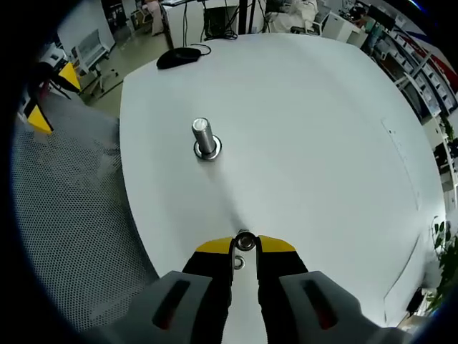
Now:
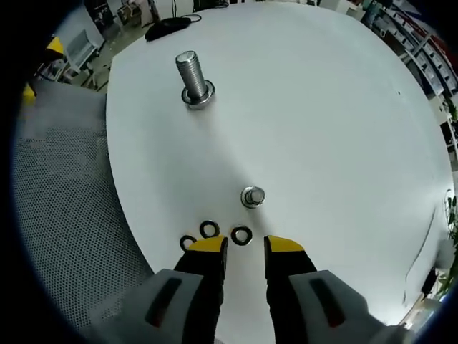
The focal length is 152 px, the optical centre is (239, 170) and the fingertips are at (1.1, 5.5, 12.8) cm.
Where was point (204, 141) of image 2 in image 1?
[212, 190]
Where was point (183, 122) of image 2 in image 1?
[194, 171]
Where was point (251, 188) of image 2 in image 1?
[246, 232]
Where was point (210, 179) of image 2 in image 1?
[215, 220]
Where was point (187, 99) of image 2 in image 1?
[198, 153]
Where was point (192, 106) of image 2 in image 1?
[203, 159]
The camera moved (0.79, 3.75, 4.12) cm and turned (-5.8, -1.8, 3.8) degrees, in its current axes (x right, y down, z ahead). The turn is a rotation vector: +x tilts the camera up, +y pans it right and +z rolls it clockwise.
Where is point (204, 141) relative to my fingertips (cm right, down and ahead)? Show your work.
In image 1: (212, 190)
Lens distortion: small
With the camera's turn undone = (212, 190) rotated by (5.8, 1.8, -3.8) degrees = (218, 176)
Disparity in y = 176 - 141 = 35 px
Pixels from centre = 176 - 170 = 6 px
Depth = (focal length * move down - pixels from centre * move ahead) / disparity = (152 * 3.75 - 6 * 4.12) / 35 = (570 - 24.72) / 35 = 545.28 / 35 = 15.6 cm
Right of the camera ~ -3.7 cm
Down from the camera ~ -3.1 cm
Offset = (right, down, depth) - fingertips = (-3.7, -3.1, 15.6) - (1.1, 5.5, 12.8) = (-4.8, -8.6, 2.8) cm
Between the fingers? no
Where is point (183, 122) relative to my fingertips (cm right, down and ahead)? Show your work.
In image 1: (194, 171)
Lens distortion: too large to triangulate
Depth ~ 15.2 cm
Right of the camera ~ -6.1 cm
Down from the camera ~ -5.2 cm
Offset = (right, down, depth) - fingertips = (-6.1, -5.2, 15.2) - (1.1, 5.5, 12.8) = (-7.2, -10.7, 2.4) cm
Between the fingers? no
